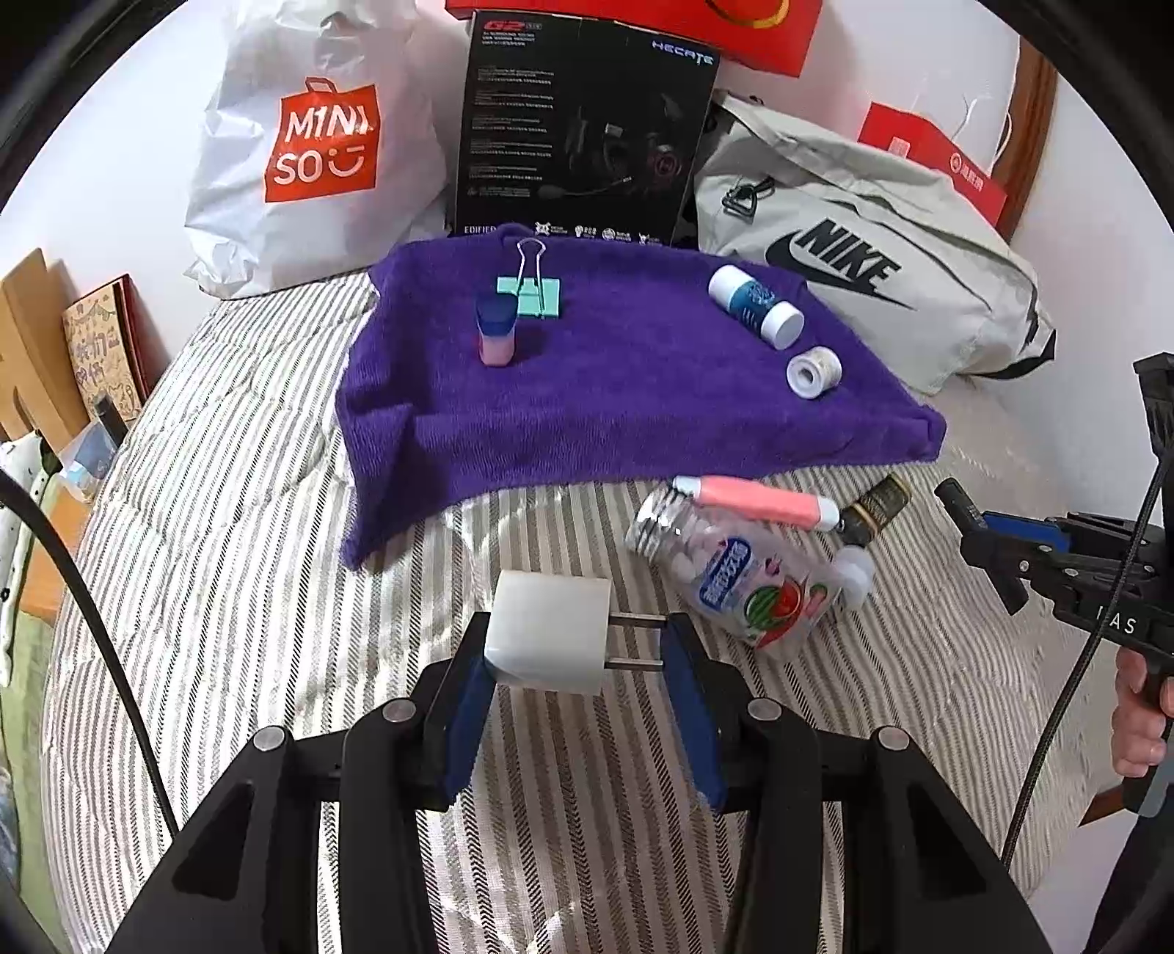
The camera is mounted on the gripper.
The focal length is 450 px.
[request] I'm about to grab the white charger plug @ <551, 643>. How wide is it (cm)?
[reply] 2.8cm
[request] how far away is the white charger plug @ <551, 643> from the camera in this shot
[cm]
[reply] 10.0cm
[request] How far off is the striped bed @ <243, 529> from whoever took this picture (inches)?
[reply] 6.3in
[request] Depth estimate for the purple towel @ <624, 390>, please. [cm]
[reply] 23.9cm
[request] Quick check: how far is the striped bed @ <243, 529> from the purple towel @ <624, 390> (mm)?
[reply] 206mm
